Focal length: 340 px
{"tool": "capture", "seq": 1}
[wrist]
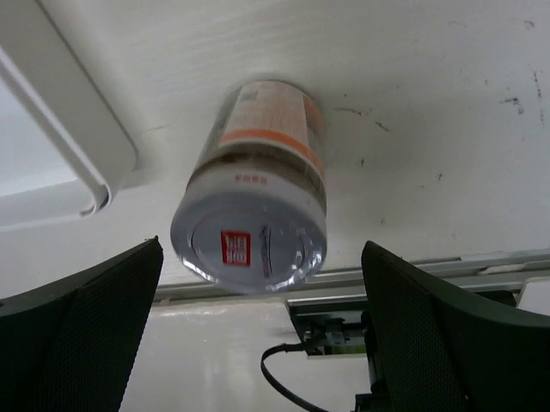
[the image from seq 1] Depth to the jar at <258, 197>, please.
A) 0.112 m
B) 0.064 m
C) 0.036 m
A
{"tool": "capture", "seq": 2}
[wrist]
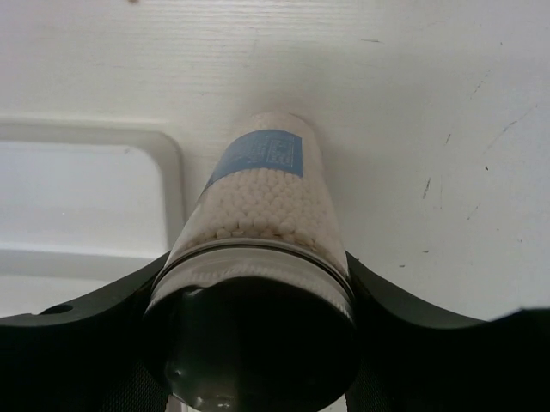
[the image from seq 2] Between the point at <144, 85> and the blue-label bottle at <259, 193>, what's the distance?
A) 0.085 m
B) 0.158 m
B
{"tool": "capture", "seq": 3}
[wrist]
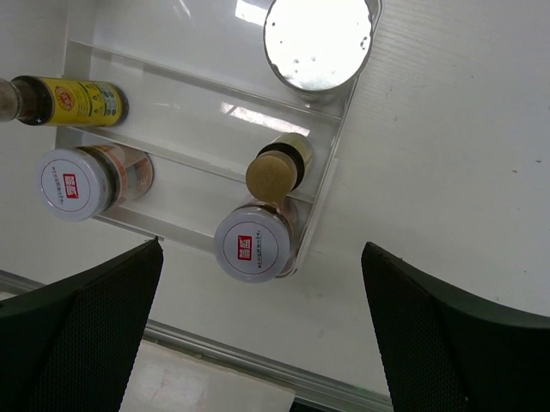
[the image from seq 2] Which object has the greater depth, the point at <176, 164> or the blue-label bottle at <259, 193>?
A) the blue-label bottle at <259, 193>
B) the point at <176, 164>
B
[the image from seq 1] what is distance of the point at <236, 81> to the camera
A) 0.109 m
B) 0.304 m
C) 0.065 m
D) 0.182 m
D
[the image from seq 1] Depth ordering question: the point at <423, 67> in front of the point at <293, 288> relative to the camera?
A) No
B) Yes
B
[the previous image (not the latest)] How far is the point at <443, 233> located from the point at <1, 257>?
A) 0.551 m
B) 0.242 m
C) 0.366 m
C
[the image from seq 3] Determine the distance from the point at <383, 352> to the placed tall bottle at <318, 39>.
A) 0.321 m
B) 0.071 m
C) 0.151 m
C
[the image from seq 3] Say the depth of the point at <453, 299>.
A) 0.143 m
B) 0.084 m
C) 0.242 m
B
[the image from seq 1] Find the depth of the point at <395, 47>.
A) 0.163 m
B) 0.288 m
A
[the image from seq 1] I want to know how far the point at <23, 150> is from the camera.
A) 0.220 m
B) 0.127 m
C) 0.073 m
A
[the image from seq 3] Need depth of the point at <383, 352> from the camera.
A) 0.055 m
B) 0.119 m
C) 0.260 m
B
